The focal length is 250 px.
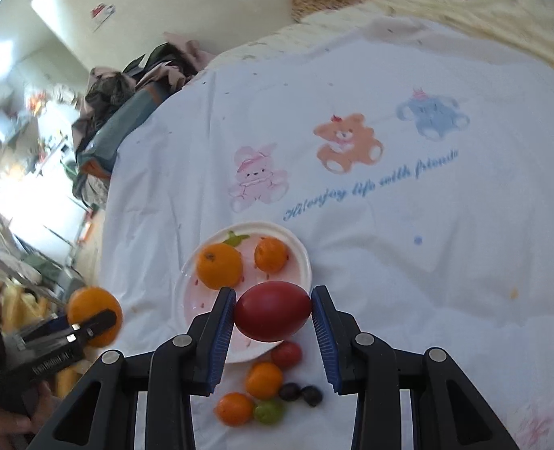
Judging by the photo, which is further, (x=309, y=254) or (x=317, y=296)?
(x=309, y=254)

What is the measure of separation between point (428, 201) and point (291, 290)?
241 mm

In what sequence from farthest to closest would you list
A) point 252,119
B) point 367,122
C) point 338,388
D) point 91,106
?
point 91,106, point 252,119, point 367,122, point 338,388

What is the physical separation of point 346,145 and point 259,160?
0.535 feet

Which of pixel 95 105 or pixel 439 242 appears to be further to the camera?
pixel 95 105

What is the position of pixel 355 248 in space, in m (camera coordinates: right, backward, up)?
(0.092, -0.279, -0.027)

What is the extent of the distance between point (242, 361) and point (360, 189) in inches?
10.15

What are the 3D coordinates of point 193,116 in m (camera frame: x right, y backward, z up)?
(-0.232, -0.624, 0.306)

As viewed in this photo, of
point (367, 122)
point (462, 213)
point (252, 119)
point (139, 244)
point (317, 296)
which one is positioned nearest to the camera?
point (317, 296)

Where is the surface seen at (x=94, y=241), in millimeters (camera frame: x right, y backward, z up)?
(-1662, -1820, -142)

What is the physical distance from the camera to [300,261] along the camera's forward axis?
294 millimetres

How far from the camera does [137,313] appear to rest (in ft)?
1.136

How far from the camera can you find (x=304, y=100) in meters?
0.489

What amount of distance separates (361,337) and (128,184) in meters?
0.595

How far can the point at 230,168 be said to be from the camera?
0.472 m

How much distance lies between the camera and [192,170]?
19.93 inches

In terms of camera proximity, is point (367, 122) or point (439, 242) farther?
point (367, 122)

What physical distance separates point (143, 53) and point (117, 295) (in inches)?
59.76

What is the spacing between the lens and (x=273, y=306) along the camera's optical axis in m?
0.107

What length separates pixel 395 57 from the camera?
0.456 meters

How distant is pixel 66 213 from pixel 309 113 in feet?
8.997

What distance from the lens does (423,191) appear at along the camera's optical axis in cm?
27.3

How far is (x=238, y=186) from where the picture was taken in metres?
0.440
